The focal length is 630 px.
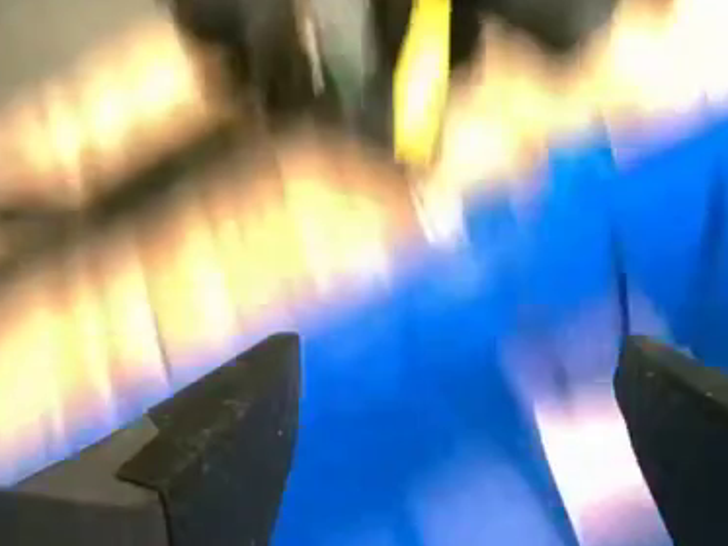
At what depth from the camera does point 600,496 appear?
0.319 meters

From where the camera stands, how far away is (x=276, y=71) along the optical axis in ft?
1.306

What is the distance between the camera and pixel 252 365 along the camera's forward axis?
0.091 m

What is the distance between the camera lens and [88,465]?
6.4 cm

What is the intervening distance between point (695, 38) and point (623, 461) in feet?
0.904

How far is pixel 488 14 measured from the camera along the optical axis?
0.835 feet

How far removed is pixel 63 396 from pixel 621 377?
0.477 meters

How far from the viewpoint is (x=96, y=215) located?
1.737 ft

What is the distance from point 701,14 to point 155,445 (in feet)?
1.490

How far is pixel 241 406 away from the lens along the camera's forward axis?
79 mm

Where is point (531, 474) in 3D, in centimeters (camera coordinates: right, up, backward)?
(9.0, -10.8, -33.5)

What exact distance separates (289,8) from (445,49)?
0.139 metres

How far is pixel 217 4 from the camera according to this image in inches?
13.82

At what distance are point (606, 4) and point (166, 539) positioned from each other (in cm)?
25.8

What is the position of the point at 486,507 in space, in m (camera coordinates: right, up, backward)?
(0.067, -0.127, -0.340)

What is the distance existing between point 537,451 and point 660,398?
0.875ft

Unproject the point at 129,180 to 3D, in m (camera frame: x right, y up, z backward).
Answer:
(-0.190, 0.076, -0.524)

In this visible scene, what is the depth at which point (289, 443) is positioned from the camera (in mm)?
99
